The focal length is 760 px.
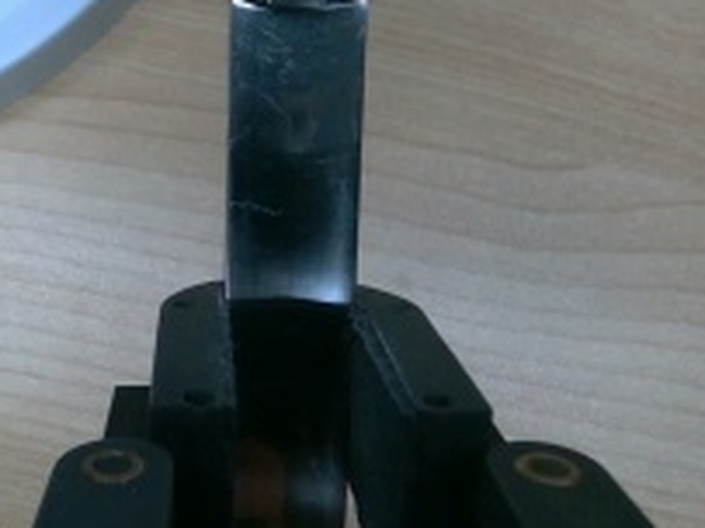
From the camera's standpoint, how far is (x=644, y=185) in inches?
7.05

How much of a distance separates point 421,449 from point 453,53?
0.416 ft

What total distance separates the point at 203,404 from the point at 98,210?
0.103m

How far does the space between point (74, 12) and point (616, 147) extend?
0.409ft

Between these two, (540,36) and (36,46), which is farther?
(540,36)

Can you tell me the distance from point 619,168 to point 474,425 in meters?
0.119

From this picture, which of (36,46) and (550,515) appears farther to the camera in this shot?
(36,46)

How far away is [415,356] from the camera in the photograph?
0.287 feet

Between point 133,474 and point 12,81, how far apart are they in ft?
0.421

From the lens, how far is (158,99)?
172 mm

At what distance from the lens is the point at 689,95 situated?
186 mm

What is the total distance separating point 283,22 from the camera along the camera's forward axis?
8.6cm

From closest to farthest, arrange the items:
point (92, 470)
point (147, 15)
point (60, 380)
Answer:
point (92, 470) < point (60, 380) < point (147, 15)

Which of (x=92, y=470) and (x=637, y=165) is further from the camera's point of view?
(x=637, y=165)

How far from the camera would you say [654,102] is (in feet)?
0.605

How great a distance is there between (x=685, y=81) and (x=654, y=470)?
87mm

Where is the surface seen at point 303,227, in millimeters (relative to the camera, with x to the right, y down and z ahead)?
(-6, -4, 89)

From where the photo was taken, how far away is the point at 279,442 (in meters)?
0.089

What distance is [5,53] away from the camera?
160mm

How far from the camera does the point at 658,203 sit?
0.585 feet

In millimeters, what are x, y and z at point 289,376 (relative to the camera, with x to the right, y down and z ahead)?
(-8, 13, 90)

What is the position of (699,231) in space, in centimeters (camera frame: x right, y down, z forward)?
(7.3, -0.7, 17.8)

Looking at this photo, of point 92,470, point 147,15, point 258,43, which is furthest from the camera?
point 147,15
